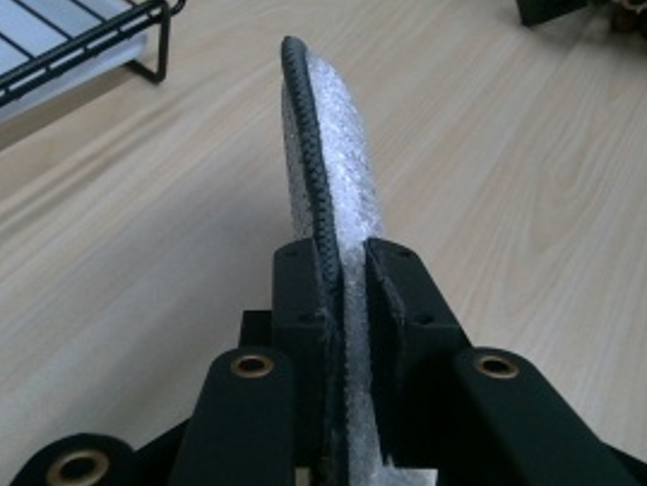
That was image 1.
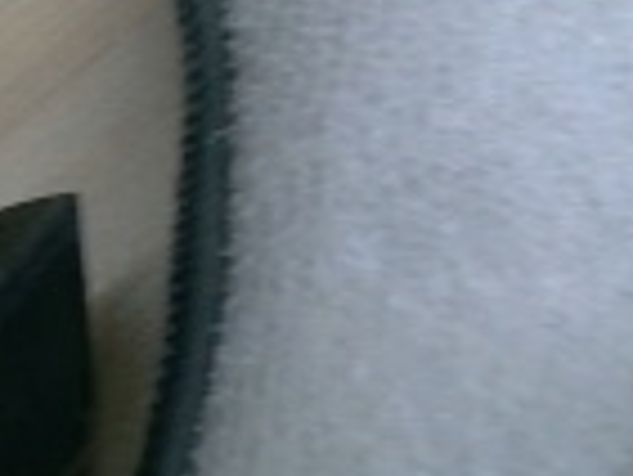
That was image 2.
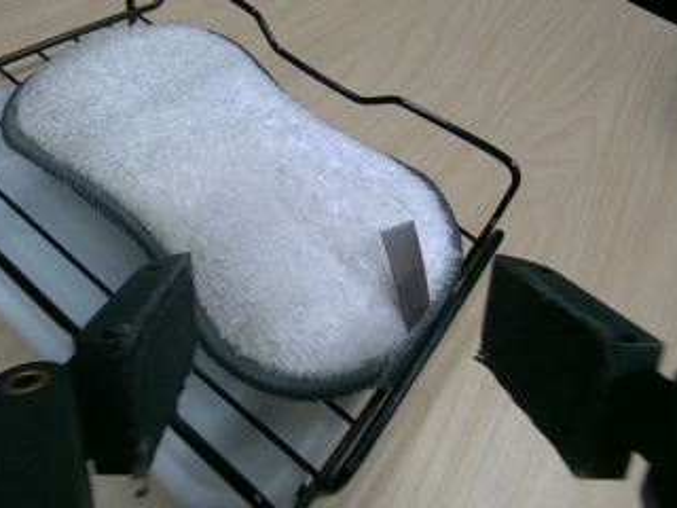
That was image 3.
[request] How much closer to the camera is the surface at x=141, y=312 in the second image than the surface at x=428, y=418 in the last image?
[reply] 6.5 cm
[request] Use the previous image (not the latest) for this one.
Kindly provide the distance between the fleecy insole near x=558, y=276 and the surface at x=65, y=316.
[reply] around 4.6 cm
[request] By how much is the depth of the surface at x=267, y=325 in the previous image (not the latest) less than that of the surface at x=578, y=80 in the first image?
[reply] 25.6 cm
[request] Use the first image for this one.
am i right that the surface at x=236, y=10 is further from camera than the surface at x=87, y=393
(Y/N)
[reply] Y
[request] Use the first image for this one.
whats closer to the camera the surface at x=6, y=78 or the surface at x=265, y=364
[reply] the surface at x=265, y=364
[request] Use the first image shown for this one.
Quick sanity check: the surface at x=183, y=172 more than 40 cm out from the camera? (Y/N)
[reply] N
